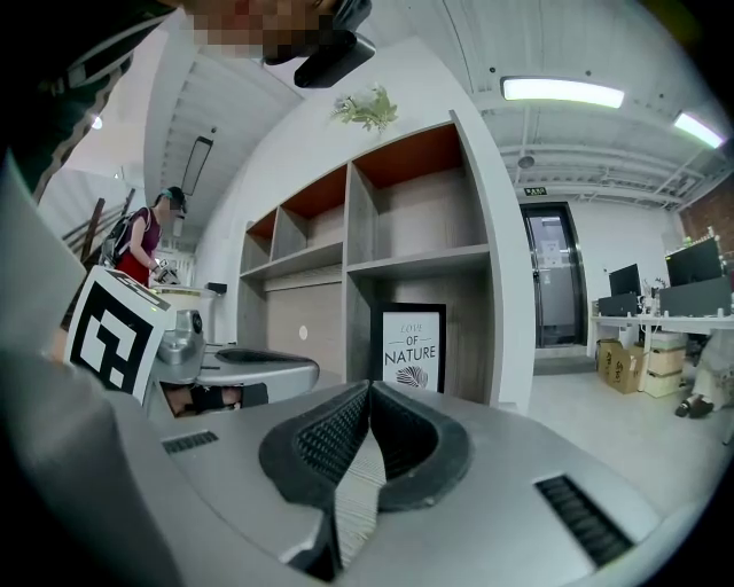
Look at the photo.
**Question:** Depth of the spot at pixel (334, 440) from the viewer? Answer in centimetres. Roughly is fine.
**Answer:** ~7 centimetres

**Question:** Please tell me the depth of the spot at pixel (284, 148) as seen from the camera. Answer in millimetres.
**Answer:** ~1002 millimetres

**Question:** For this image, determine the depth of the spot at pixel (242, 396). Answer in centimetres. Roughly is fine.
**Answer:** ~10 centimetres

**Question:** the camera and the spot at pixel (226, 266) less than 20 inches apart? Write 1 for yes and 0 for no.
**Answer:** 0

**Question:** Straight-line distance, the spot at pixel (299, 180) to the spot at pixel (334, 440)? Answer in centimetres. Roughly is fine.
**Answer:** ~104 centimetres

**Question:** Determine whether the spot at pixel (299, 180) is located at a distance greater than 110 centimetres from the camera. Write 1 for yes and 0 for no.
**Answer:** 0

